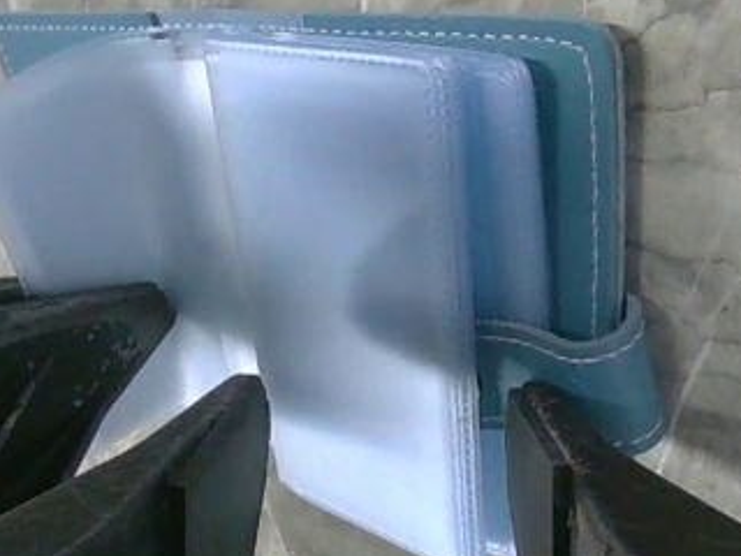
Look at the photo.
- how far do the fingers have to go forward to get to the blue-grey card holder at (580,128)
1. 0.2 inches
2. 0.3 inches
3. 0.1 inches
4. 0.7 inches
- 4.
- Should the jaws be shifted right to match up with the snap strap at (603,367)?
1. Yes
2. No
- 1.
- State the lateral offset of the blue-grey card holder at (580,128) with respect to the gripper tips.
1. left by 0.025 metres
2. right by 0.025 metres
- 2.
